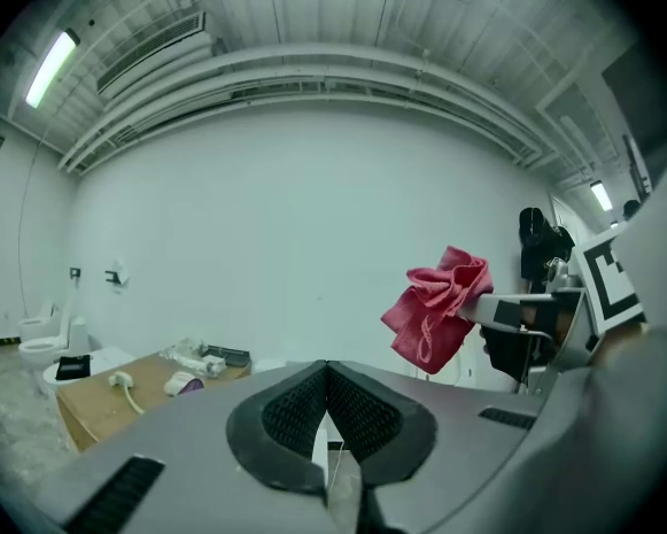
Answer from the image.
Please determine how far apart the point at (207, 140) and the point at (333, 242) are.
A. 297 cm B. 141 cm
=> B
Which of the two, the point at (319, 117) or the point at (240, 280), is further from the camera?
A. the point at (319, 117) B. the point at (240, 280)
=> A
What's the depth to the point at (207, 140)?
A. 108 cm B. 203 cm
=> A
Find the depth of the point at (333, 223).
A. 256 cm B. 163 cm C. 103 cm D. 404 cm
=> C
